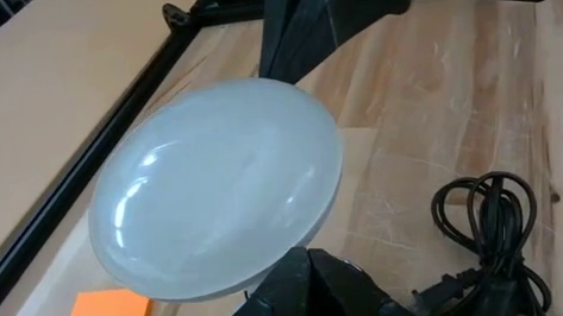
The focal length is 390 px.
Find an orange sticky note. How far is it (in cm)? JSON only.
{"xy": [110, 315], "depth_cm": 30.7}
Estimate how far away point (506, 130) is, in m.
0.29
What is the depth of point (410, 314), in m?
0.07
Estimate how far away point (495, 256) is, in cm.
21.7
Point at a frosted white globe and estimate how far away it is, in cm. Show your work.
Pixel: (218, 178)
Edges: (109, 271), (323, 107)
Span in the image = √((323 − 109)² + (271 − 107)²) = 270 px
True span ≈ 9.1 cm
Distance = focal length × true span ÷ span in the image = 390 × 9.1 ÷ 270 = 13.1 cm
